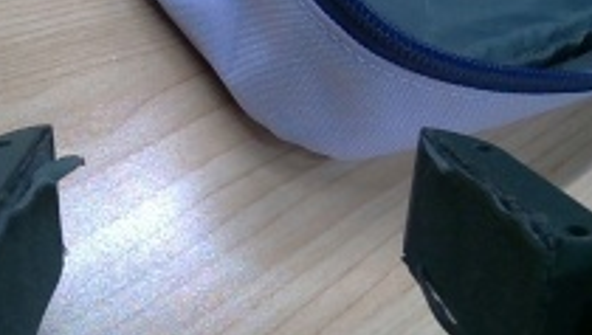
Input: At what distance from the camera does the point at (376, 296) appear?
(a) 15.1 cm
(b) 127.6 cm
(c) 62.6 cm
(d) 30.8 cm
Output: a
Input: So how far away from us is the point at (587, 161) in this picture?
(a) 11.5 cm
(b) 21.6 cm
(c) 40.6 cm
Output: b
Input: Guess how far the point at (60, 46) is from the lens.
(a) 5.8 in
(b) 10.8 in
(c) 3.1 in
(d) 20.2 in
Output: a
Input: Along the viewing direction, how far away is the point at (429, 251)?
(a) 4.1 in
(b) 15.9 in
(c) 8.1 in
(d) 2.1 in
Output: a
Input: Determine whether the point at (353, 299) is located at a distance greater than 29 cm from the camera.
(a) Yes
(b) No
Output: b
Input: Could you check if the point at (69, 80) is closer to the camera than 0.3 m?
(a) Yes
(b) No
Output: a
